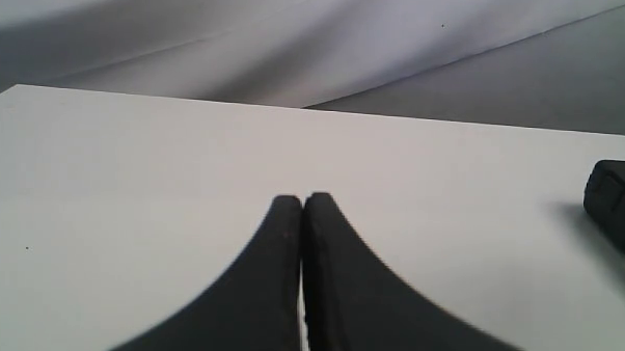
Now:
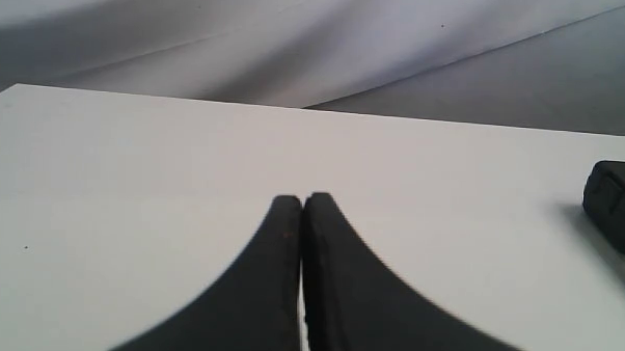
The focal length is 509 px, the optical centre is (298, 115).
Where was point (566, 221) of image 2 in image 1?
[566, 221]
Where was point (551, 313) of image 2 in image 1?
[552, 312]
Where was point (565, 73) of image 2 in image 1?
[566, 72]
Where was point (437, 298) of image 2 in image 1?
[437, 298]
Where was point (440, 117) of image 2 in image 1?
[441, 117]
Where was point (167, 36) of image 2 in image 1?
[168, 36]
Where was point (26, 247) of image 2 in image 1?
[26, 247]
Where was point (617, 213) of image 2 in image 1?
[617, 212]
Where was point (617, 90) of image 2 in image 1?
[618, 89]
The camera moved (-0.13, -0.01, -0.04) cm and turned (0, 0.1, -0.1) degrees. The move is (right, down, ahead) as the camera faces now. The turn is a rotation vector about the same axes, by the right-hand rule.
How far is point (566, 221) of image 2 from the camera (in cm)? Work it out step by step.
Same point in image 1: (566, 221)
Lens distortion: small
Without the rotation = (566, 221) rotated by (0, -0.1, 0.1) degrees = (565, 221)
Shift in x = 565 - 566 = -1 px, too small to triangulate
Depth: about 50.0 cm
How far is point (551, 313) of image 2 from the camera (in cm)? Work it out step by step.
Same point in image 1: (552, 312)
Lens distortion: small
Without the rotation = (552, 312) rotated by (0, -0.1, 0.1) degrees = (551, 312)
Shift in y = 312 - 313 = -1 px, too small to triangulate
Depth: about 38.7 cm
